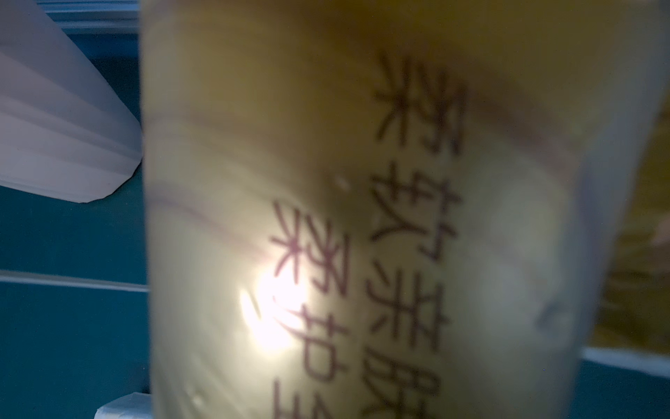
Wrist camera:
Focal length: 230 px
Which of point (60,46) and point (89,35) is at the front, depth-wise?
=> point (60,46)
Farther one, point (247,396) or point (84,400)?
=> point (84,400)
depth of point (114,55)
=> 38.2 centimeters
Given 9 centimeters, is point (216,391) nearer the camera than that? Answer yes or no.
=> yes
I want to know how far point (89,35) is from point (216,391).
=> 54.7 centimeters
